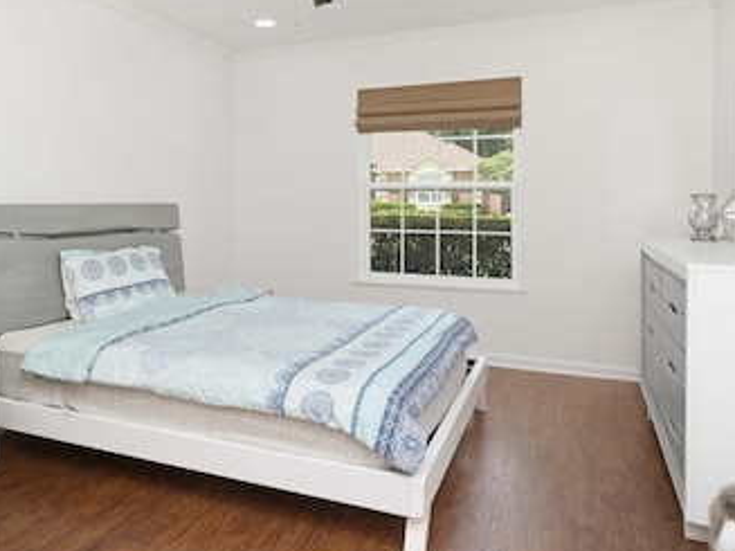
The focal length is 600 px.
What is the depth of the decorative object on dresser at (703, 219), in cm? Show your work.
Edges: (703, 192), (703, 241)
Physical span: about 26.0 cm
Span in pixels = 241 - 192 = 49 px
Depth = focal length * physical span / span in pixels = 600 * 26.0 / 49 = 318.4 cm
